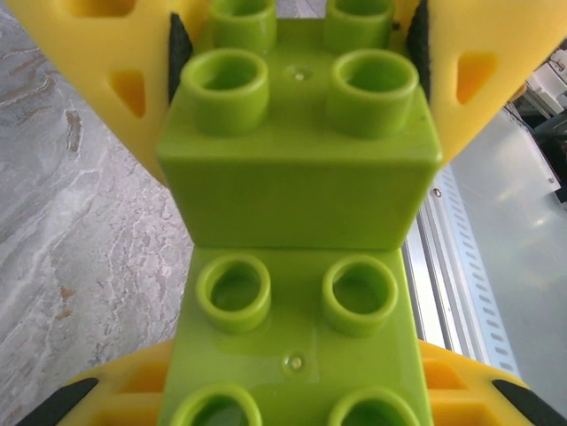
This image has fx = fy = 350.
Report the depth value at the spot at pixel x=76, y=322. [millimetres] About 124 mm.
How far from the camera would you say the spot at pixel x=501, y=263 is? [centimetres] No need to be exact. About 36 cm.
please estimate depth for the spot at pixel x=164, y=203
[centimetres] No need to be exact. About 17 cm.
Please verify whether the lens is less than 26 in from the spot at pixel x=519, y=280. Yes.
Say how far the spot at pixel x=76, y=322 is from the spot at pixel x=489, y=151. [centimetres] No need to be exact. About 59 cm.
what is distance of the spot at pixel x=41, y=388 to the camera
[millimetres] About 110 mm.
